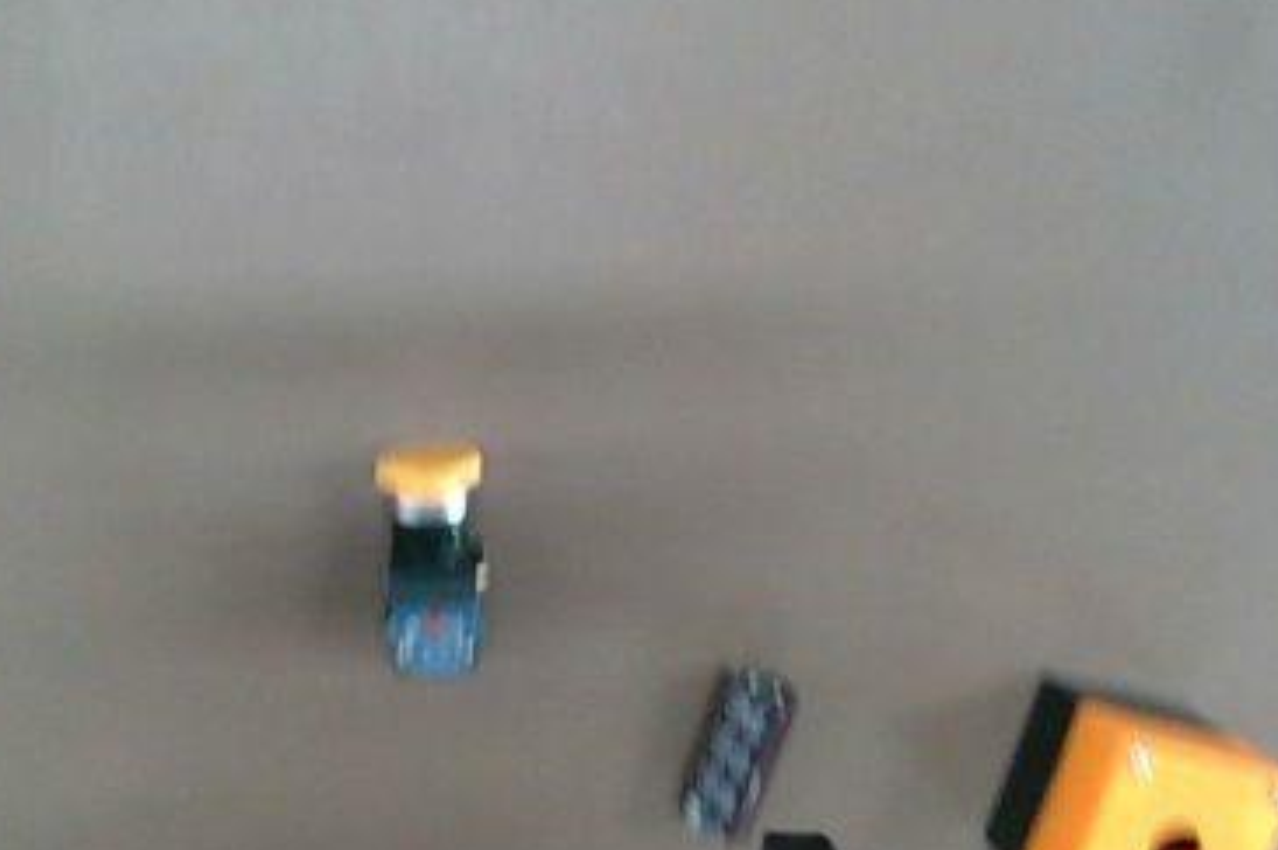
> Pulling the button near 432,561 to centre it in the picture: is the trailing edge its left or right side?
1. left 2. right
1
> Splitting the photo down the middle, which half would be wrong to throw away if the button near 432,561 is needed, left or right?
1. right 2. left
2
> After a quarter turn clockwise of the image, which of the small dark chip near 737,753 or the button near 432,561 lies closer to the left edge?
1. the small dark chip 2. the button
1
